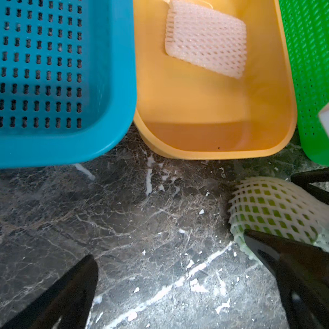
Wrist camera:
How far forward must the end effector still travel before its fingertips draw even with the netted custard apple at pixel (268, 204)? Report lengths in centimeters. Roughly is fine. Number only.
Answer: 7
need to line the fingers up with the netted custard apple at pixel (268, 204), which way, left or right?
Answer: right
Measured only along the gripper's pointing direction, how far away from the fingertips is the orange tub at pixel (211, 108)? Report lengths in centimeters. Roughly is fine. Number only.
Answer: 17
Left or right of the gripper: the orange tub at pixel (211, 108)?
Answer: right
